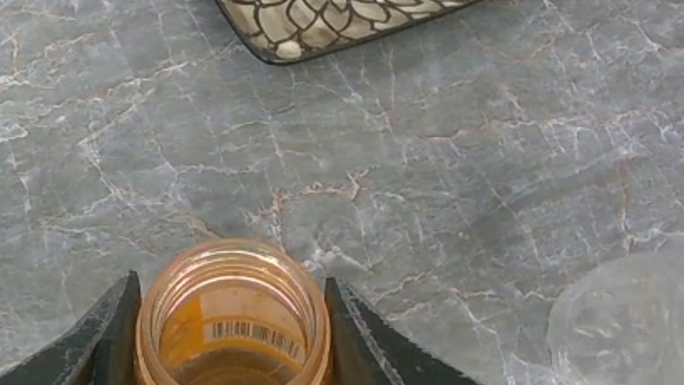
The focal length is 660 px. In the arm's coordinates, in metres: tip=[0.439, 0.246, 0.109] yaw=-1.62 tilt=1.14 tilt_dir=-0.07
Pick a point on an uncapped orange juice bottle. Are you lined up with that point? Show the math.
Uncapped orange juice bottle: at (234, 380)
Going straight down, the gripper lands at: (237, 296)
Offset right in the image ≈ -0.001 m
Offset up in the image ≈ -0.019 m
Image right, in the arm's axes = (cos(yaw), sin(yaw)) = (cos(-1.62), sin(-1.62)) = (-0.049, -0.999)
Image up, in the arm's axes = (-sin(yaw), cos(yaw)) = (0.999, -0.049)
Move = offset right × image right + offset up × image up = -0.001 × (-0.049, -0.999) + (-0.019) × (0.999, -0.049) = (-0.019, 0.002) m
Target = tip + move = (0.439, 0.246) + (-0.019, 0.002) = (0.420, 0.248) m
Distance to move = √((-0.019)² + 0.002²) = 0.019 m
Lined up (within 0.02 m)? 0.019 < 0.02, so yes
